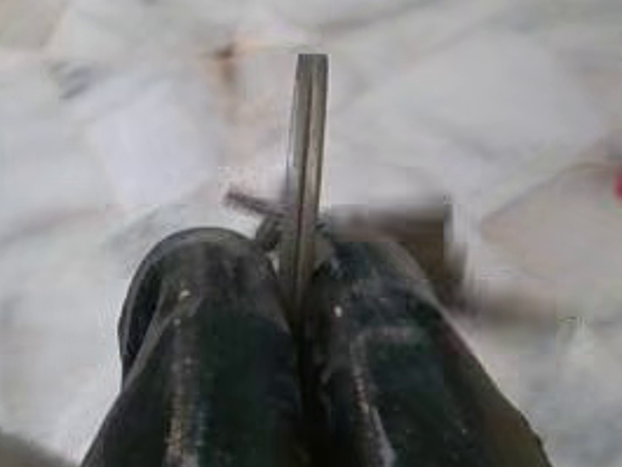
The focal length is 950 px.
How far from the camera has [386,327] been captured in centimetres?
7.4

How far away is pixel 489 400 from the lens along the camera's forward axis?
0.067 meters

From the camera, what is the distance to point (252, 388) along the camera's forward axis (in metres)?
0.065

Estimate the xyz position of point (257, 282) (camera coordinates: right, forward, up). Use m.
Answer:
(-0.005, 0.080, -0.004)

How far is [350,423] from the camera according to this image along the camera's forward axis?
0.214ft

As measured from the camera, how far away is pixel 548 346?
1.086 metres

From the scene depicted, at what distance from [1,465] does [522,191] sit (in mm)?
1024

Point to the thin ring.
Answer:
[308, 149]

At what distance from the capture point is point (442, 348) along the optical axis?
0.071 metres

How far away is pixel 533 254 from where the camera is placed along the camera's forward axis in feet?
3.916

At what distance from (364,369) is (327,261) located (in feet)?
0.069

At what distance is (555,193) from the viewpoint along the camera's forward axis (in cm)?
126.5

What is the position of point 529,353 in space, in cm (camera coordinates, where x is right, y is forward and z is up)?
(24.6, 108.4, -13.5)
